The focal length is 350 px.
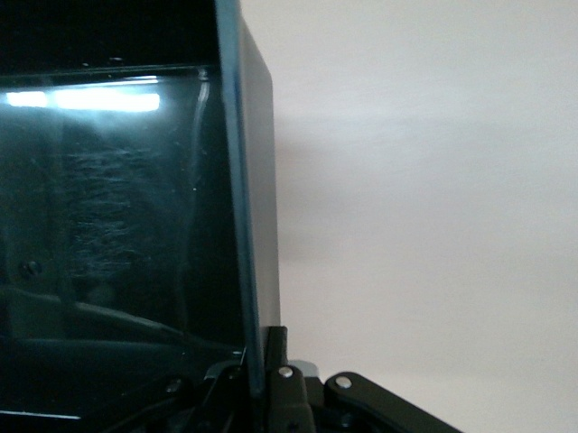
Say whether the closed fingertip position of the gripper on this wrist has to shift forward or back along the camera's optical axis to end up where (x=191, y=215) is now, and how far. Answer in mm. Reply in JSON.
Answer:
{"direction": "forward", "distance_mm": 34}

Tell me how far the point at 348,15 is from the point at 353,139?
108 millimetres

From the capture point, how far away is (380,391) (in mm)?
104

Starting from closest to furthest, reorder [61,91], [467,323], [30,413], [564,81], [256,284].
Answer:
[256,284], [61,91], [30,413], [564,81], [467,323]

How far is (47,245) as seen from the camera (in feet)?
0.676

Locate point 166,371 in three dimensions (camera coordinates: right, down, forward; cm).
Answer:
(-7.9, 9.7, 22.0)

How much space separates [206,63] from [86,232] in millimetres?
119

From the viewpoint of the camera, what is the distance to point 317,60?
1.034 ft

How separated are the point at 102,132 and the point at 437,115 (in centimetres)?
27.8

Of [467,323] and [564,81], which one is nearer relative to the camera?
[564,81]

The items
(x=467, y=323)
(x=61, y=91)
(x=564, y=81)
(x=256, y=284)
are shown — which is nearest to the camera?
(x=256, y=284)

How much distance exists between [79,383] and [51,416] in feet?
0.071

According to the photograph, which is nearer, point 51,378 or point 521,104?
point 51,378

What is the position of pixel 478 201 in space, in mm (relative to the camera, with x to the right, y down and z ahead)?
(183, -16, 340)

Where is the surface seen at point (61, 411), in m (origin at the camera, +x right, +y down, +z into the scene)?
(-0.137, 0.116, 0.208)

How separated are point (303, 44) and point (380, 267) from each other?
22.7 cm

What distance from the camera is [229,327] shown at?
21.3 centimetres

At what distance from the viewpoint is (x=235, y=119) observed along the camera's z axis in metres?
0.075

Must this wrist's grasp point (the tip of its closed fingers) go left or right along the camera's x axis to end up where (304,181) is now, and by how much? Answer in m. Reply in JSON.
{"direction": "right", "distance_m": 0.024}

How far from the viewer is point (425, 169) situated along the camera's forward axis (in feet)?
1.097

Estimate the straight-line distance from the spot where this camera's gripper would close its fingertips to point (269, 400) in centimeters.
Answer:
6.4

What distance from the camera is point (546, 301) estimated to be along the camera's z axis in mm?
362

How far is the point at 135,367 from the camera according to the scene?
21.9 cm

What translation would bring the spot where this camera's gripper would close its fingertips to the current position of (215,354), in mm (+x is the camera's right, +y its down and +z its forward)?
(-37, 25, 54)

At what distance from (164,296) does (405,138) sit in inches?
9.84

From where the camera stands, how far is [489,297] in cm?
36.3

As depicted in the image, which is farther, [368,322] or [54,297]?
[368,322]
